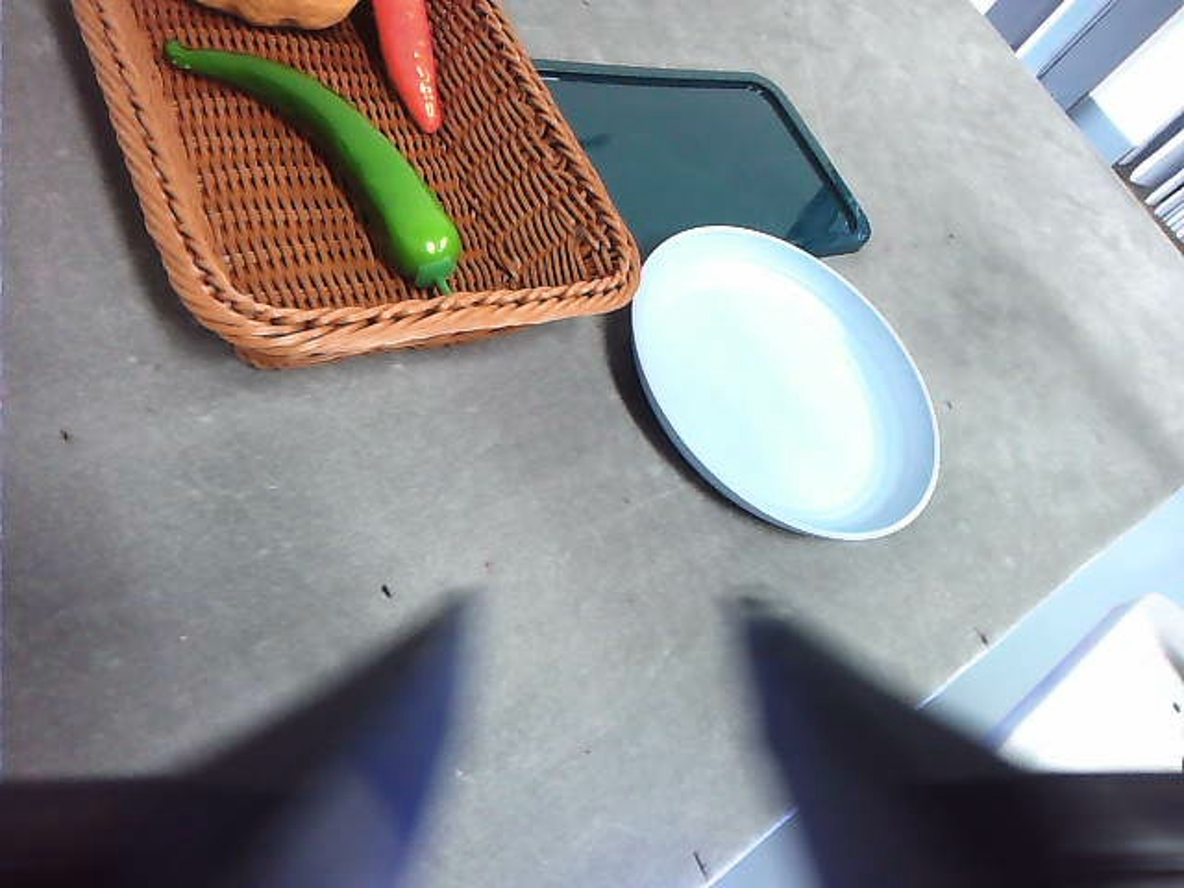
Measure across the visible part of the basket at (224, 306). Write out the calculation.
True size: about 19.5 cm
Edges: (132, 183), (602, 183)
Size in the image = 602 - 132 = 470 px
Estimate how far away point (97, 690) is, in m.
0.26
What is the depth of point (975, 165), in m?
0.75
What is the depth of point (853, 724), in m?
0.09
